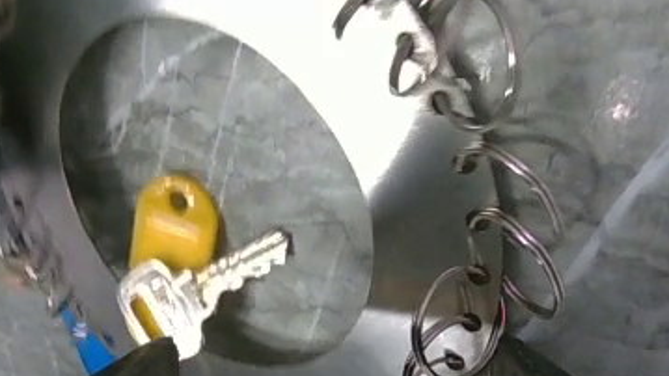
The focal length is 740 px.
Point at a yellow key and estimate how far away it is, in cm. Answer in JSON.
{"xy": [177, 220], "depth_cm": 17.7}
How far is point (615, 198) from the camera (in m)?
0.12
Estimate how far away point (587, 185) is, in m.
0.12
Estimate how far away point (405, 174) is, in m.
0.14
